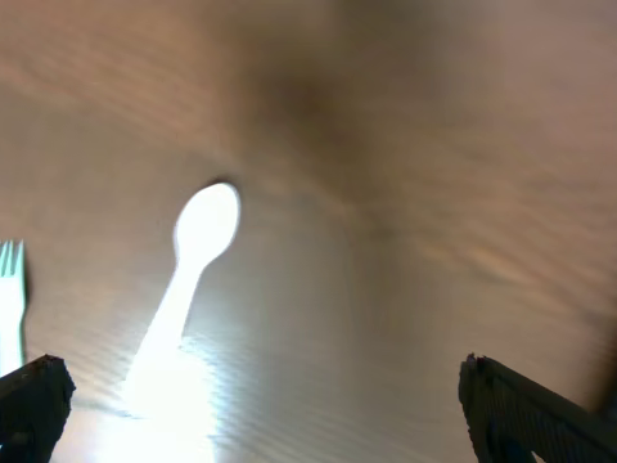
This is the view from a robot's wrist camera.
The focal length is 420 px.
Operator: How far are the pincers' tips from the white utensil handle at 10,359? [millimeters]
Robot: It's 261mm.
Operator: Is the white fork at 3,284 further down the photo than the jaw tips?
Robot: No.
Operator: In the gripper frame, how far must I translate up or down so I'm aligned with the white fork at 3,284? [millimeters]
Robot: The gripper should go 81mm down.
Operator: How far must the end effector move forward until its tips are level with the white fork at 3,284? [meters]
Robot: Roughly 0.162m ahead of the tips.
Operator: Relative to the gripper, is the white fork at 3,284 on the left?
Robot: Yes
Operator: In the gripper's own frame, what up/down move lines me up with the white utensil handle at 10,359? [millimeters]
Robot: Move the gripper 131mm down.
